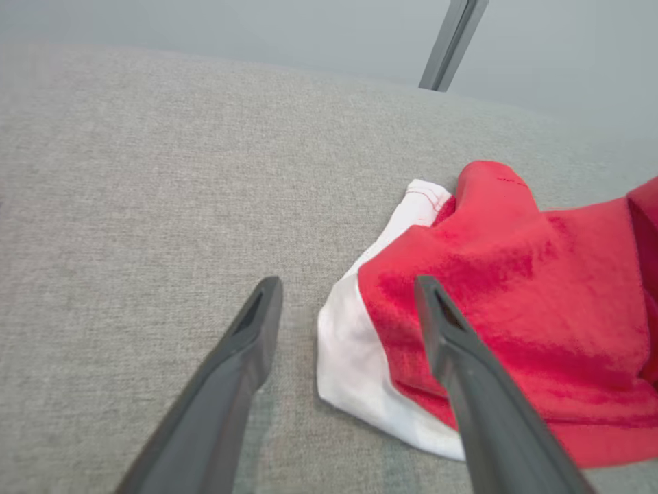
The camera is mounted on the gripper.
Say the depth of the garment at (534, 301). (in inches) Roughly is fine.
Answer:
Roughly 5 inches.
What's the distance from my viewpoint to the surface at (415, 261) in inches? Roughly is fine.
Answer:
Roughly 5 inches.
Estimate how far from the lens the surface at (548, 276) is. (in inches) Roughly is fine.
Answer:
Roughly 5 inches.
Kindly provide the distance between the surface at (548, 276) and the surface at (448, 381). (in inches) Roughly is fine.
Answer:
Roughly 3 inches.
Say which is nearer to the lens: the surface at (125, 418) or the surface at (300, 192).
Answer:
The surface at (125, 418).
If I'm looking through this camera, how far away is the surface at (140, 92) in inches? Roughly is fine.
Answer:
Roughly 10 inches.
